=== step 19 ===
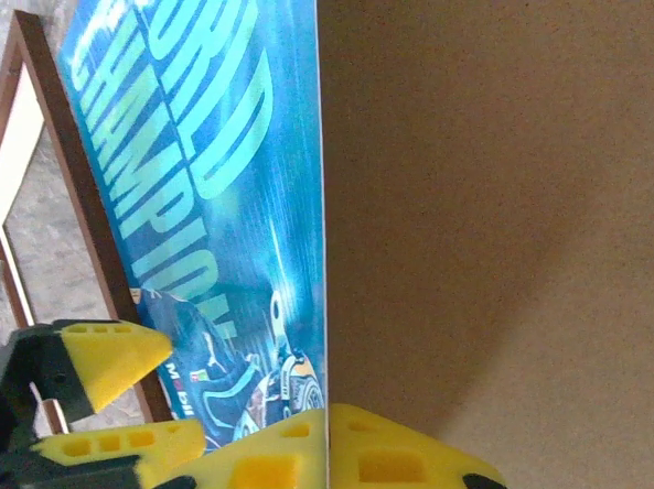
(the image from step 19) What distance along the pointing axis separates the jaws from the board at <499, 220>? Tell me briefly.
Looks like 5.3cm.

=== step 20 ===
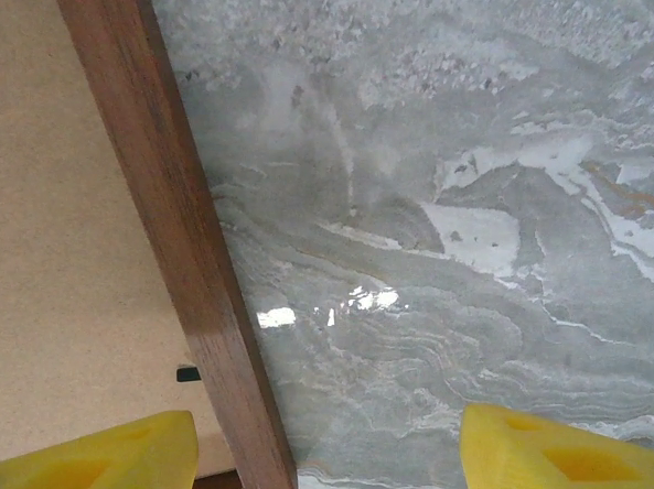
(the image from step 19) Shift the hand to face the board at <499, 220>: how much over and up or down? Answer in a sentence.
Move the gripper 5.2cm to the right and 2.9cm up.

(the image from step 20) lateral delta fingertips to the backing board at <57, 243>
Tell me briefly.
7.4cm to the left or so.

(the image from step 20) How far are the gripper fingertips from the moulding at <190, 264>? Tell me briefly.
5.2cm from the fingertips.

